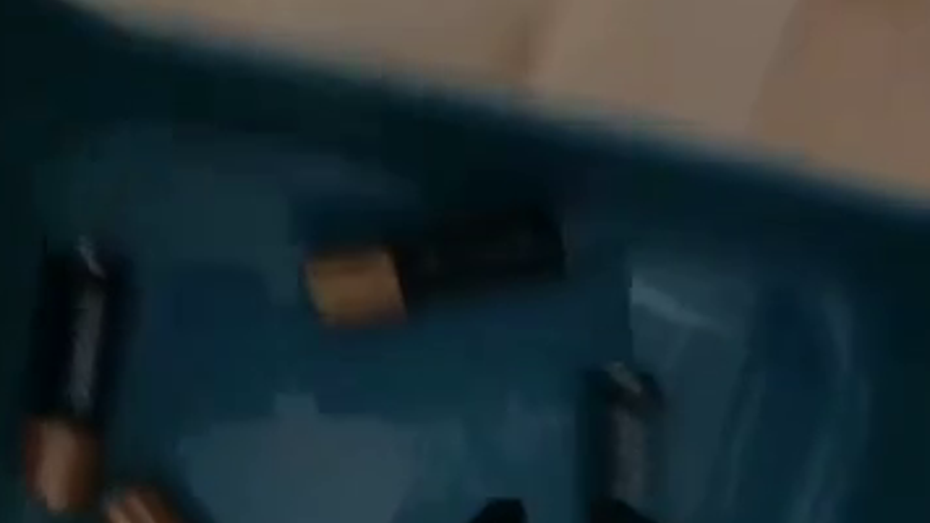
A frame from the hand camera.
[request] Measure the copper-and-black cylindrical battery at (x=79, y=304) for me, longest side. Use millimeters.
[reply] roughly 54 millimeters
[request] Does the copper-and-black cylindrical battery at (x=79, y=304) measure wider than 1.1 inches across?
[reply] no
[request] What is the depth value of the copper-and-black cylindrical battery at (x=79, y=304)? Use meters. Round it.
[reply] roughly 0.17 meters
